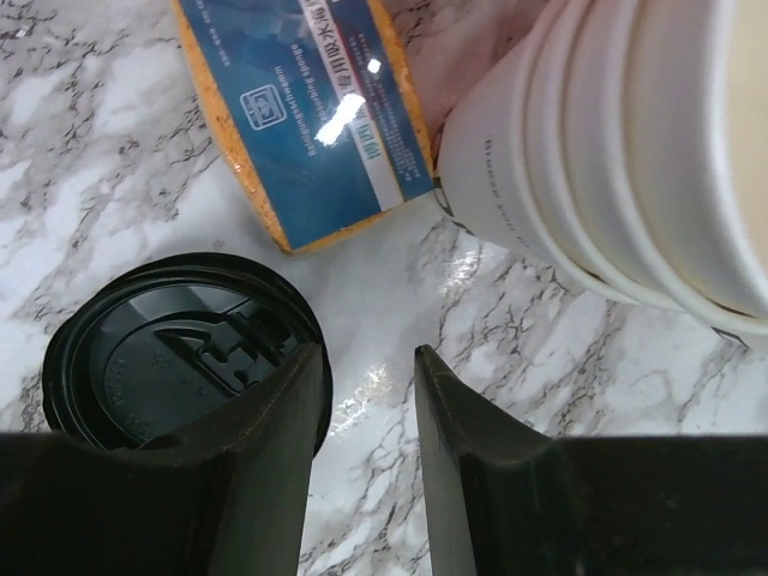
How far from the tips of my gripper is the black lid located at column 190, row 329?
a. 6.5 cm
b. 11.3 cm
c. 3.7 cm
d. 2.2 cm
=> a
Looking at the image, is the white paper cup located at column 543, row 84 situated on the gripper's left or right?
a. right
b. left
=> a
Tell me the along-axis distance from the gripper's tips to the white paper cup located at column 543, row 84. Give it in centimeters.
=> 1.3 cm
